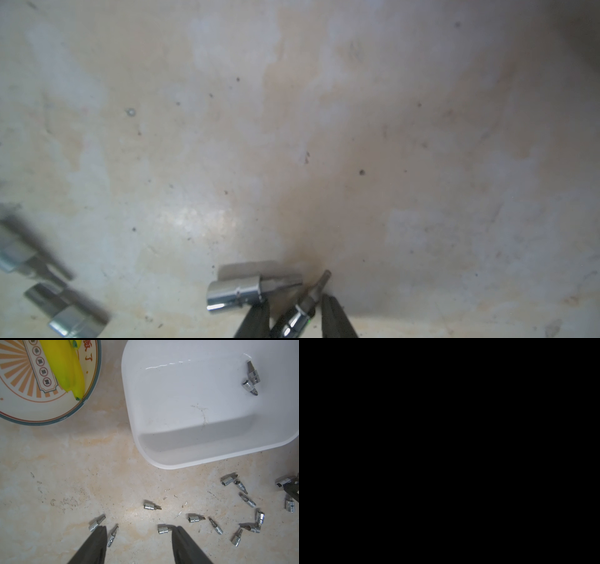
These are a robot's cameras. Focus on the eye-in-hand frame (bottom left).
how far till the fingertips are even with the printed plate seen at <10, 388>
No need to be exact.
0.15 m
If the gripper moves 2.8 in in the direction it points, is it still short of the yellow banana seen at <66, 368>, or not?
yep
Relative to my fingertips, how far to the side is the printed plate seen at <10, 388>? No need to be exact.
left: 0.19 m
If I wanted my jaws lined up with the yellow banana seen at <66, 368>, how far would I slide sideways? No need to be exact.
left: 0.08 m
